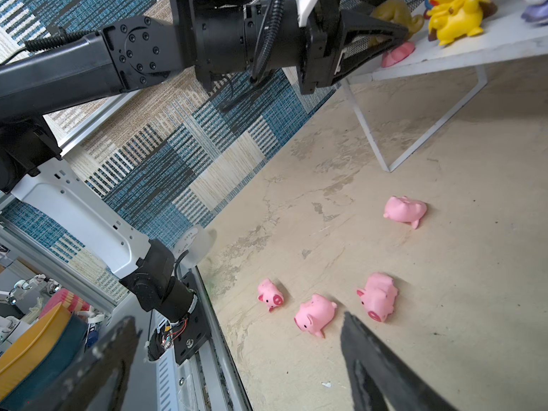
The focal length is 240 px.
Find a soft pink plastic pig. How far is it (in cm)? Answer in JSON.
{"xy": [314, 315], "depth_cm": 27.3}
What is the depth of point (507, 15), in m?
0.182
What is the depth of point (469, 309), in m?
0.211
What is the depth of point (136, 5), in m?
0.619
